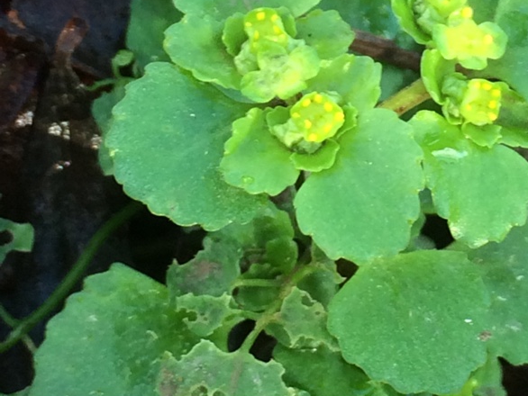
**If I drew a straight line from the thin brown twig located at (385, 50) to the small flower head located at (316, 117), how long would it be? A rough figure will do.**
2 centimetres.

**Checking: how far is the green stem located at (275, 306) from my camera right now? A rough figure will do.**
12 centimetres.

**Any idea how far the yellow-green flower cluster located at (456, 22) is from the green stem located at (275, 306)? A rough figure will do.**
3 centimetres.

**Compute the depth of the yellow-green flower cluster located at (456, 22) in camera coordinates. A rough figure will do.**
12 centimetres.

